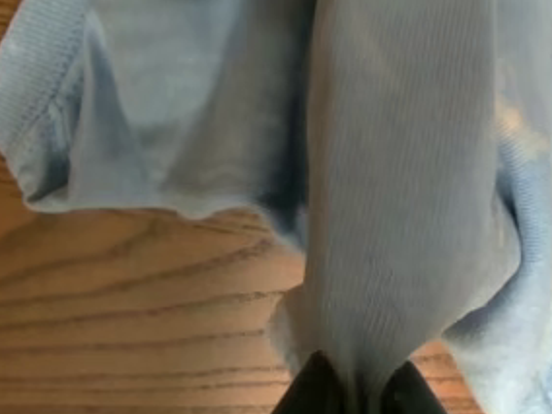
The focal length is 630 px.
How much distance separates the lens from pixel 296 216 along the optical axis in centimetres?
18.7

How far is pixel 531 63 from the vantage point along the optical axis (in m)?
0.153

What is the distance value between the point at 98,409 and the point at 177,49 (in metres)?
0.127

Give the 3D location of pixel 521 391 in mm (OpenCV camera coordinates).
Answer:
(76, 57, 191)

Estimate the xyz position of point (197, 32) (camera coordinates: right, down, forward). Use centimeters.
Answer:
(-2.0, -4.6, 16.8)

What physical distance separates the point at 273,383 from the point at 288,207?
0.069 metres

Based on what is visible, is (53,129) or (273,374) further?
(273,374)

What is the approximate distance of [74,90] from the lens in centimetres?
17.5

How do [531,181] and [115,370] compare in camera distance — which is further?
[115,370]

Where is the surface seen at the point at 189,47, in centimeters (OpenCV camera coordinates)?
(-2.2, -4.2, 16.9)

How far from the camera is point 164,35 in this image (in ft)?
0.551

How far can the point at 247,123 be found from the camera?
0.172 meters

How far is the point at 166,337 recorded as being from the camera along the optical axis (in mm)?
214

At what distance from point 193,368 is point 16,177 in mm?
84

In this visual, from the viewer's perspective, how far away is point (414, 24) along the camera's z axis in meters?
0.128

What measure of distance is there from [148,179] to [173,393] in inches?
3.22

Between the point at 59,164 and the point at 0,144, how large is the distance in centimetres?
1.8

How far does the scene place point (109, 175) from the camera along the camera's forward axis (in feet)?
0.579

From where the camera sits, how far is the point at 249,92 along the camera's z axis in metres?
0.170
